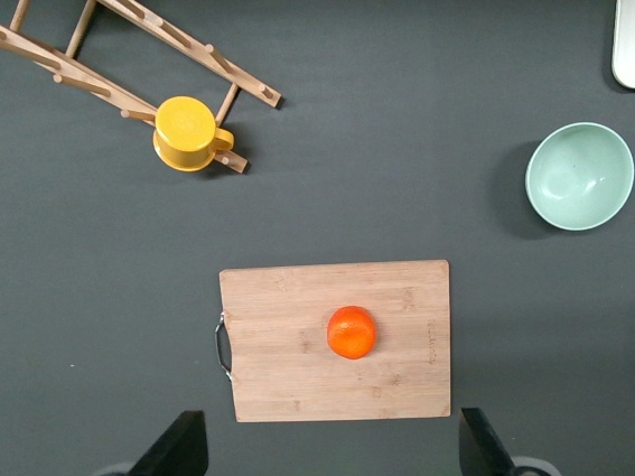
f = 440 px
Prompt: To spot the yellow cup near the end of an edge-to-edge sweep of the photo, should the sweep begin at the left or right edge?
Response: Right.

Prompt: If the yellow cup should be pushed away from the orange at (352, 325), do the fingers go on its right or left side in the camera image?
Response: Right.

